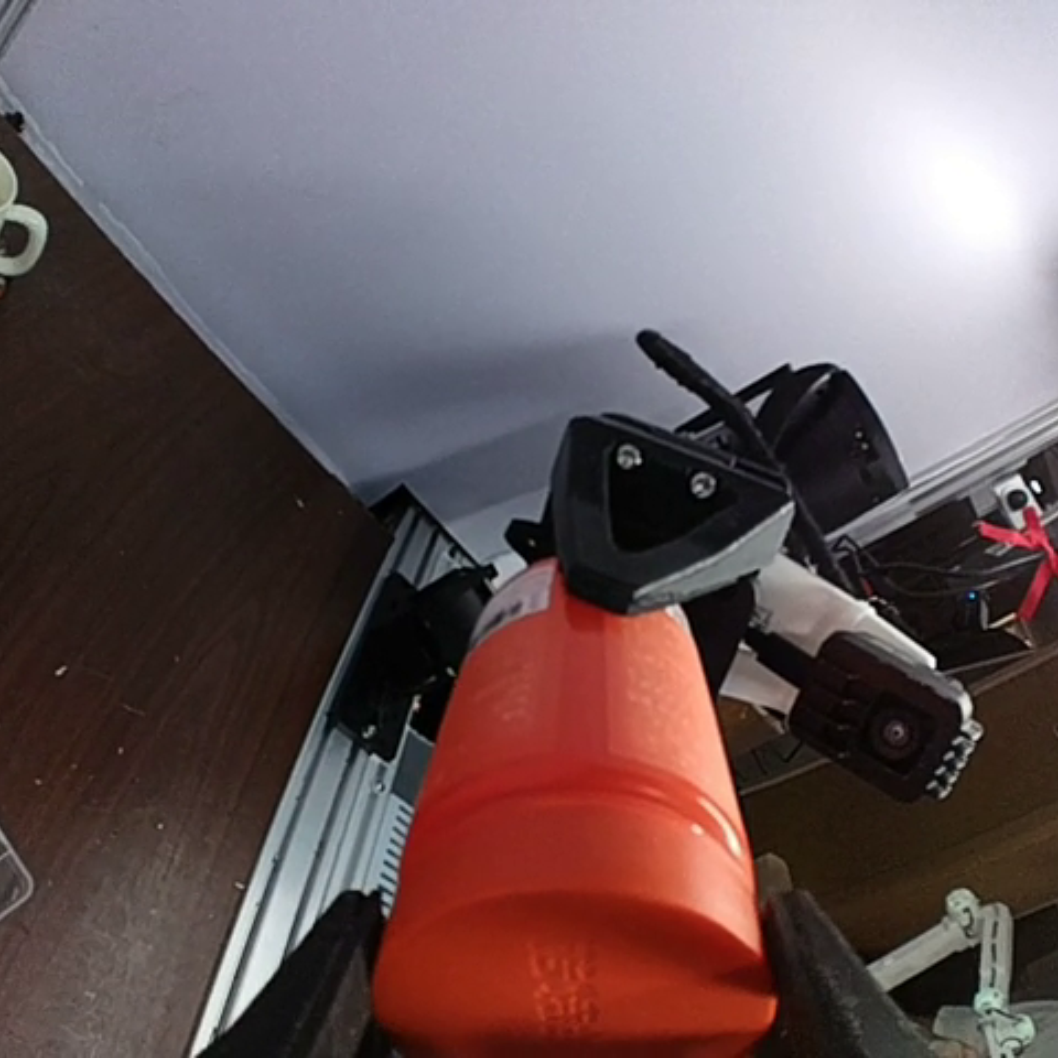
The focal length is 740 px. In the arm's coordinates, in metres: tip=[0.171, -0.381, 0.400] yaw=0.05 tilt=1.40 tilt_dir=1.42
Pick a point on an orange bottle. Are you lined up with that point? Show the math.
Orange bottle: at (574, 915)
Spot straight below the gripper: (569, 934)
Gap right in the image ~ -0.019 m
Gap up in the image ~ -0.008 m (as if seen from straight overhead; perspective puts the point's pixel above the landing spot)
Image right, in the arm's axes = (cos(yaw), sin(yaw)) = (cos(0.05), sin(0.05)) = (0.999, 0.050)
Image up, in the arm's axes = (-sin(yaw), cos(yaw)) = (-0.050, 0.999)
Move = gap right * image right + gap up * image up = -0.019 * (0.999, 0.050) + (-0.008) * (-0.050, 0.999) = (-0.019, -0.009) m
New position = tip + move = (0.171, -0.381) + (-0.019, -0.009) = (0.152, -0.390) m
Length of the move = sqrt((-0.019)**2 + (-0.009)**2) = 0.021 m
Lined up (within 0.02 m)? 0.021 >= 0.02, so no
